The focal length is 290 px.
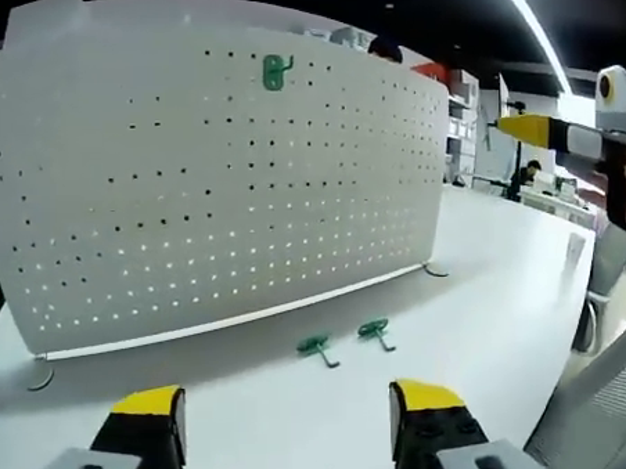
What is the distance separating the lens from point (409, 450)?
65mm

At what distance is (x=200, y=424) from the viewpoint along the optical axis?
213 millimetres

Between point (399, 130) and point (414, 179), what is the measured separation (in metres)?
0.096

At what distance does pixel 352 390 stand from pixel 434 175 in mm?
415

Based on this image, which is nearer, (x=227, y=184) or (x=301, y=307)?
(x=227, y=184)

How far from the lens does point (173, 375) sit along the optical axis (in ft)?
0.871

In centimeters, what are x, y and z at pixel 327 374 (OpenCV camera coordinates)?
(1.8, 15.2, 29.5)

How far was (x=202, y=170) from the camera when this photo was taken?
290 mm

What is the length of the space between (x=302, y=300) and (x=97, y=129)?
1.162ft

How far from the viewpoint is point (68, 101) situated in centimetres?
18.6

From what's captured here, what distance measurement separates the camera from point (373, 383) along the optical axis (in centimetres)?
28.2

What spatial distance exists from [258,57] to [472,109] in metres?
5.050

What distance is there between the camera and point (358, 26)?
304.5 centimetres

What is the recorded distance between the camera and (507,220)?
1.079 metres

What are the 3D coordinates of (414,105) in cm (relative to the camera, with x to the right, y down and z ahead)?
(17.4, -21.6, 44.0)

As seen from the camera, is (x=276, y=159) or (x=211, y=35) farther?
(x=276, y=159)

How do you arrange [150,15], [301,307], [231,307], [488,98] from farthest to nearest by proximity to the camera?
[488,98], [150,15], [301,307], [231,307]

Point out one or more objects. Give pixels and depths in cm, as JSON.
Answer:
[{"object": "tabletop", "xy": [254, 465], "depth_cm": 18.0}]
